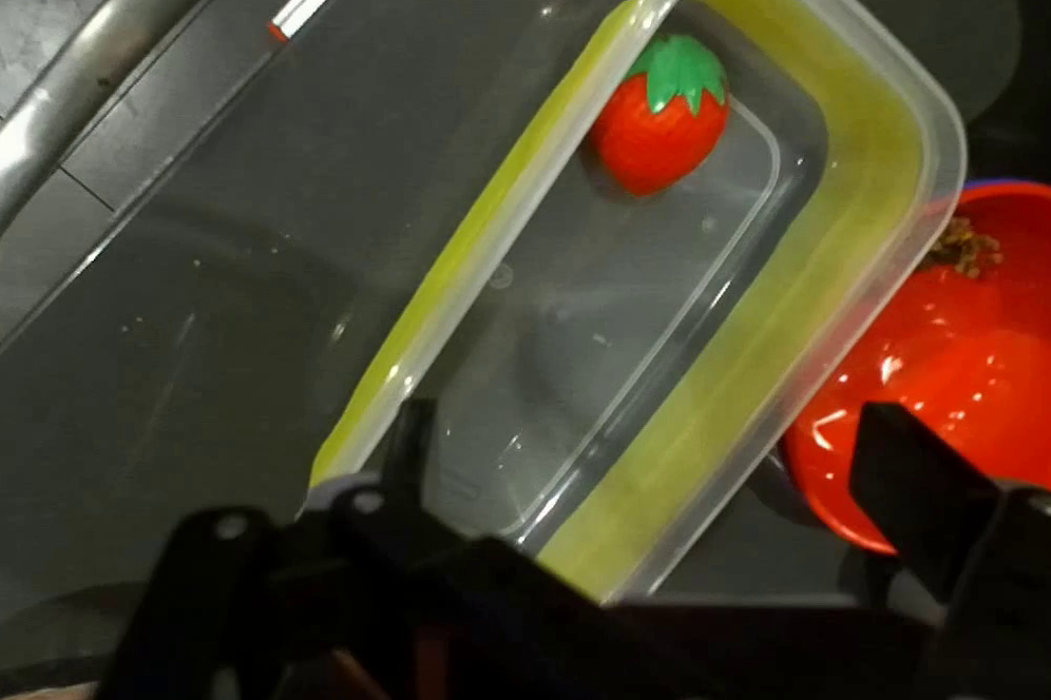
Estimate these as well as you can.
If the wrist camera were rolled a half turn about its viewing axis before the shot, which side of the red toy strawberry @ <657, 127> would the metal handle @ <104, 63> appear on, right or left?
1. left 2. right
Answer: 2. right
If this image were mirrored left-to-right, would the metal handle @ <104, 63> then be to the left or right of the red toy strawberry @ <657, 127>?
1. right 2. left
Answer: 1. right
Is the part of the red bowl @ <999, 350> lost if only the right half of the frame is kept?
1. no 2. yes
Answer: 1. no
